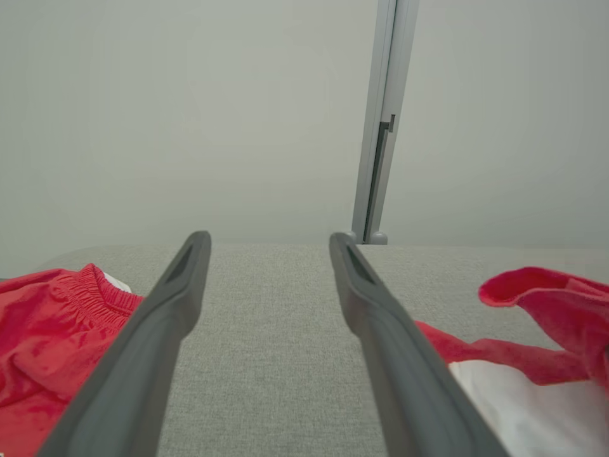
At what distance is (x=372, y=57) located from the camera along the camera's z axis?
56.4cm

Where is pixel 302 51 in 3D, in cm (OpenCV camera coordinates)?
(-0.4, -32.2, 55.5)

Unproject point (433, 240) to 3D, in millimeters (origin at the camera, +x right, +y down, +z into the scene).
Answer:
(299, 28, 748)

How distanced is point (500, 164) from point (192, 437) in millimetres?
722

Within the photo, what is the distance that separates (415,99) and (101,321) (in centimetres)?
61.5

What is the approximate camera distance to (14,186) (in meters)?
0.650

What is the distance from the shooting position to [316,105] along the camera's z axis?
1.963ft

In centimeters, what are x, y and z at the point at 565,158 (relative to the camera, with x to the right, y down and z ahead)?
(53.7, -14.4, 66.2)

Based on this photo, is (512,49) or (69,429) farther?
(512,49)

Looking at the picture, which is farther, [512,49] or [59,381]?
[512,49]

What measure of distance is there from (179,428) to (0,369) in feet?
0.408

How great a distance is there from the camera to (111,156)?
0.628 meters

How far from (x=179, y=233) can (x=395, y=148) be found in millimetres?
517

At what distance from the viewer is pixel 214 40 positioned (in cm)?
53.9

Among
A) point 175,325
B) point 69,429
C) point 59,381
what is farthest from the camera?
point 59,381

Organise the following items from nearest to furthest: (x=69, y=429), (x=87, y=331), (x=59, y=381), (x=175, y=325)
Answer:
(x=69, y=429), (x=175, y=325), (x=59, y=381), (x=87, y=331)

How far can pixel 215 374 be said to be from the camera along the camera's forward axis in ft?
0.774

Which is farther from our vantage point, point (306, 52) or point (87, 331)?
point (306, 52)

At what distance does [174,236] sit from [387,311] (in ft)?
2.376

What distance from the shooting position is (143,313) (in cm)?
6.9

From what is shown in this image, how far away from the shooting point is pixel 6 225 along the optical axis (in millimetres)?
695

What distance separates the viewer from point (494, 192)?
0.695 m

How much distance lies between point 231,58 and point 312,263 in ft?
1.374
